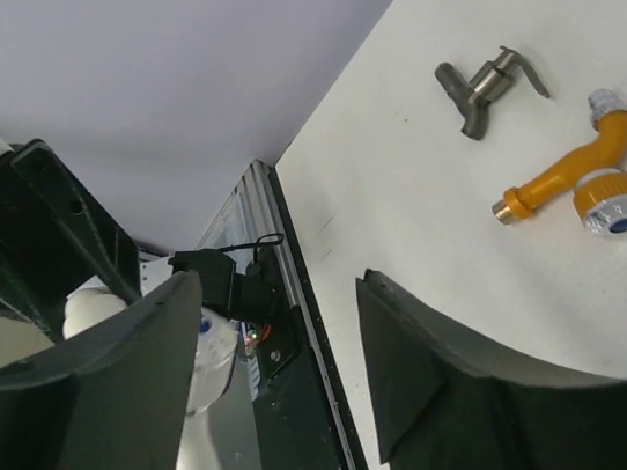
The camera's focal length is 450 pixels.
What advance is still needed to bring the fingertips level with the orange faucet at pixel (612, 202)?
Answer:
roughly 10.5 cm
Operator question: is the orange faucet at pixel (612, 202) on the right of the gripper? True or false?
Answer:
true
